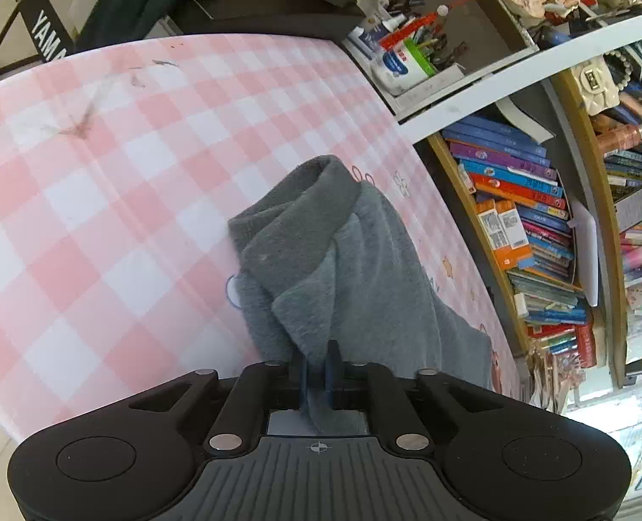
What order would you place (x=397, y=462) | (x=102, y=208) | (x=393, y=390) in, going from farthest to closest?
1. (x=102, y=208)
2. (x=393, y=390)
3. (x=397, y=462)

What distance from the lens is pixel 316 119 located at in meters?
0.30

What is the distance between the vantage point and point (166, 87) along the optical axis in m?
0.17

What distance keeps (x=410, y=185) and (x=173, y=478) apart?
1.452ft

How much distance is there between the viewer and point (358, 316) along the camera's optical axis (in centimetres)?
16.3

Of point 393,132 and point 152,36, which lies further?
point 393,132

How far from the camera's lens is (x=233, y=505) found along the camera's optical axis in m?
0.04

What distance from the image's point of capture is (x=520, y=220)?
575 mm

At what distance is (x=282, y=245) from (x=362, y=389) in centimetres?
8.2

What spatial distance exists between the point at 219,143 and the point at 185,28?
0.559ft

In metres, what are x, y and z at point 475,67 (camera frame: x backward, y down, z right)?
(-0.533, -0.416, 0.328)

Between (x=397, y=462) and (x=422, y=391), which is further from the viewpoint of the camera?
(x=422, y=391)

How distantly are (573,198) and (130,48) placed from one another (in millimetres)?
752

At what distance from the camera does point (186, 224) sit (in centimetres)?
15.7

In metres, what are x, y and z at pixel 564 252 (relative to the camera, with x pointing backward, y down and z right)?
(-0.560, -0.024, 0.540)

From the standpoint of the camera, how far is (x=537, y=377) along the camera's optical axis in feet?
2.05

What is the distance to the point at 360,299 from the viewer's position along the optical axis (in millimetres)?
167
